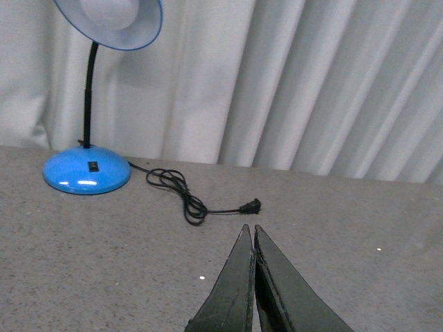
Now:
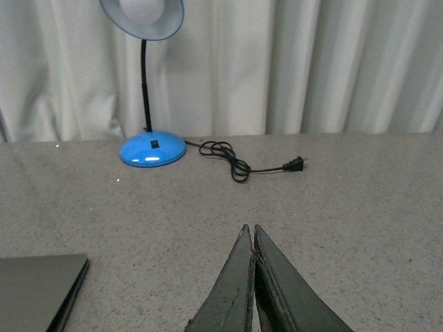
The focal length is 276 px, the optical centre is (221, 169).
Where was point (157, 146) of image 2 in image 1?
[96, 169]
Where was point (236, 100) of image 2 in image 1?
[192, 124]
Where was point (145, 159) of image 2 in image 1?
[78, 182]
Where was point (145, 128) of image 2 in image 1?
[80, 142]
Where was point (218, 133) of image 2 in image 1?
[167, 157]
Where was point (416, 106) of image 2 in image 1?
[355, 153]
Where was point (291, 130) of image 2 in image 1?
[244, 162]
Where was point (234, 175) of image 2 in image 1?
[188, 215]
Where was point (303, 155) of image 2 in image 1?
[257, 194]
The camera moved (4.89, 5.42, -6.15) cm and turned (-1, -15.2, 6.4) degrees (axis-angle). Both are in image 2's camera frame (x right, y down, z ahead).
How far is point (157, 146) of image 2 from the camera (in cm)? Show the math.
Same point in image 1: (96, 169)
Lens distortion: small
With the camera's turn undone = (96, 169) rotated by (1, 15.2, -6.4) degrees = (177, 173)
Shift in y = 173 - 146 = 27 px
Pixels from centre = 173 - 169 = 4 px
Depth = (focal length * move down - pixels from centre * move ahead) / shift = (276 * 5.42 - 4 * (-6.15)) / 27 = (1495.92 - (-24.6)) / 27 = 1520.52 / 27 = 56.3 cm
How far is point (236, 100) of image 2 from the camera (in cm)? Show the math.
Same point in image 1: (192, 124)
Lens distortion: small
With the camera's turn undone = (192, 124) rotated by (1, 15.2, -6.4) degrees = (260, 118)
Shift in x = 260 - 236 = 24 px
Pixels from centre = 260 - 221 = 39 px
Depth = (focal length * move right - pixels from centre * move ahead) / shift = (276 * 4.89 - 39 * (-6.15)) / 24 = (1349.64 - (-239.85)) / 24 = 1589.49 / 24 = 66.2 cm
